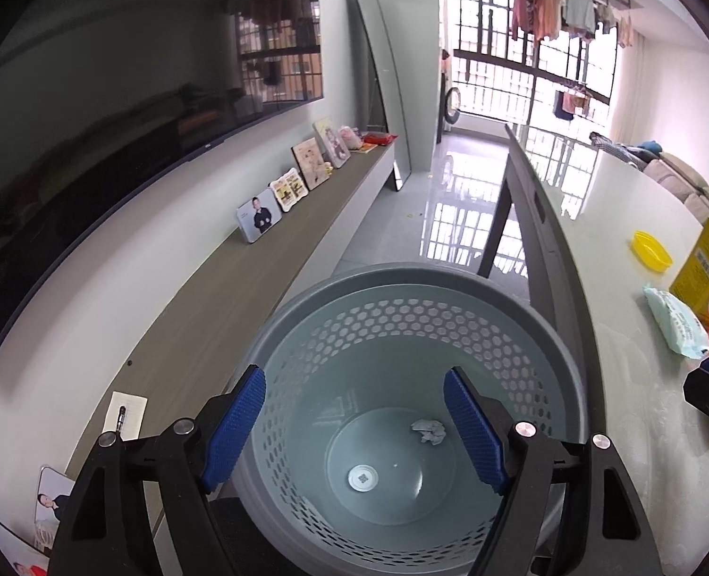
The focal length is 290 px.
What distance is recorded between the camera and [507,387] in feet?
0.819

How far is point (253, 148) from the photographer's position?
0.880 metres

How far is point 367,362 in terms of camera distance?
1.076 feet

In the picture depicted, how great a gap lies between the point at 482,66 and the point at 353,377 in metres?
4.057

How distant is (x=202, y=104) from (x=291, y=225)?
0.490 meters

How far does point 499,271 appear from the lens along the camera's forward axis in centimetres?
130.5

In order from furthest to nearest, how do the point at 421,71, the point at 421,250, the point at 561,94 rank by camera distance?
1. the point at 561,94
2. the point at 421,71
3. the point at 421,250

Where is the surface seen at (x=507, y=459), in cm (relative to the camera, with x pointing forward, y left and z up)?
(6.0, -4.1, -4.6)

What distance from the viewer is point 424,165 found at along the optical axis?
2184 millimetres

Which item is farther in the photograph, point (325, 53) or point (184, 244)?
point (325, 53)

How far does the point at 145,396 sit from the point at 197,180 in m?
0.580

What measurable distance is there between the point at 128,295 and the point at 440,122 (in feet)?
10.318

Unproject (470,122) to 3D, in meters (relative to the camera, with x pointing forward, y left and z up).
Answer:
(3.060, -1.483, 2.128)

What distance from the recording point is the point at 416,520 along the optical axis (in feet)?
0.925

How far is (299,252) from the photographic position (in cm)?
81.7

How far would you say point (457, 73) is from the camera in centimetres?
279.0

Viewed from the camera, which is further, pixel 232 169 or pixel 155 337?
pixel 232 169

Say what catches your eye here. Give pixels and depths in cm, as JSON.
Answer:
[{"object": "small crumpled white paper ball", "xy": [428, 430], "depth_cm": 37.2}]
